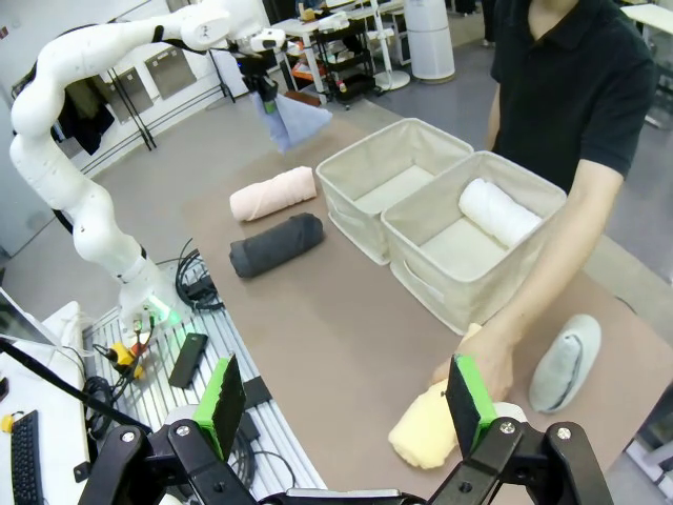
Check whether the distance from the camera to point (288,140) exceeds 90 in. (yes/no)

No

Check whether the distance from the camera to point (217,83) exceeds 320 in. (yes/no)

No

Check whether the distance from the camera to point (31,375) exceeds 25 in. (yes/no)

Yes

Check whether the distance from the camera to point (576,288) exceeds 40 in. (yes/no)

No

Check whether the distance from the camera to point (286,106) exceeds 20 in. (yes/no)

Yes

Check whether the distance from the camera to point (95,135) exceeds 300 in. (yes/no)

No

